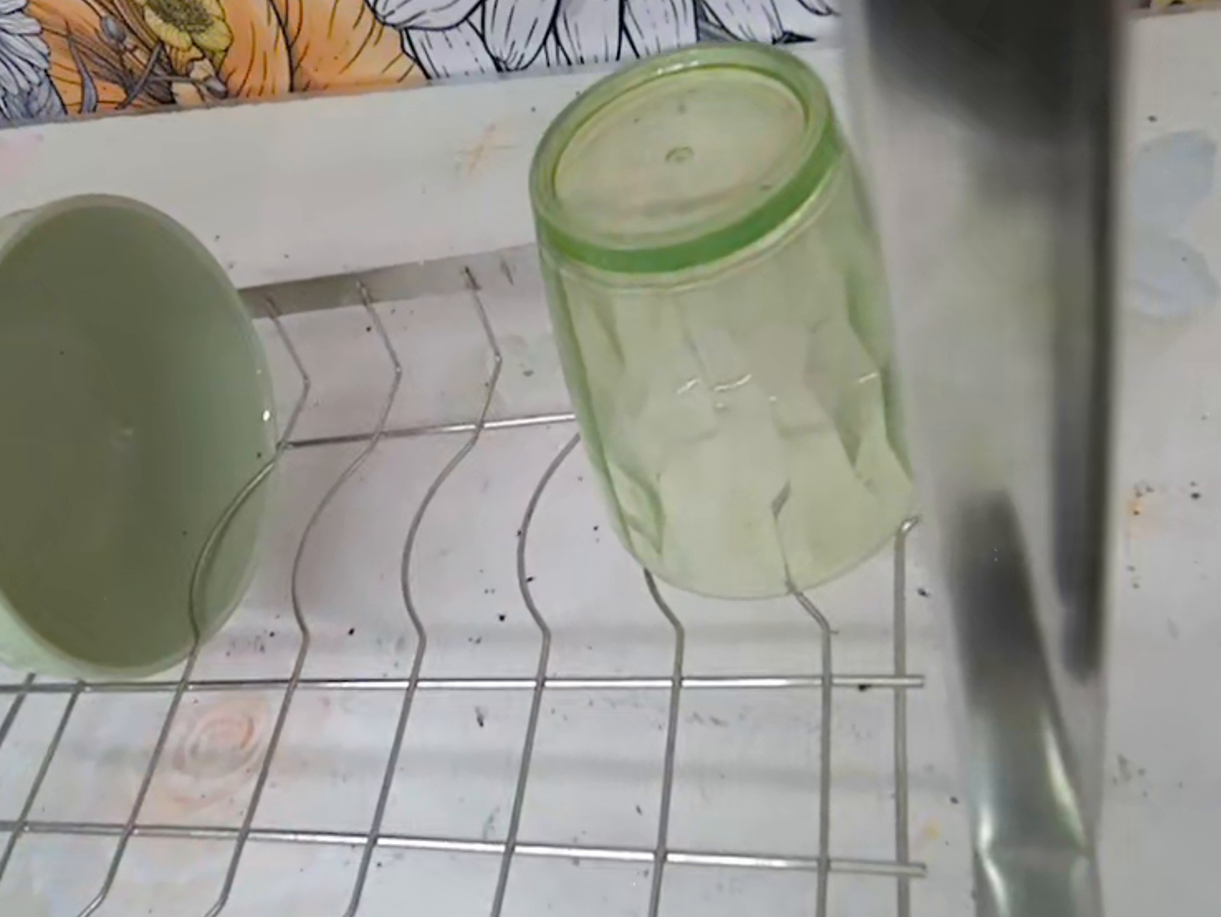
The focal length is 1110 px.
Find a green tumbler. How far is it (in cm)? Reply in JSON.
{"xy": [715, 287], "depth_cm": 20.5}
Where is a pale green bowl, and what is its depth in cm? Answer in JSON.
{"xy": [143, 426], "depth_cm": 32.2}
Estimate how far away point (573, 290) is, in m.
0.22
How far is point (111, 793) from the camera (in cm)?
34.4
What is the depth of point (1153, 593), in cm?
28.5
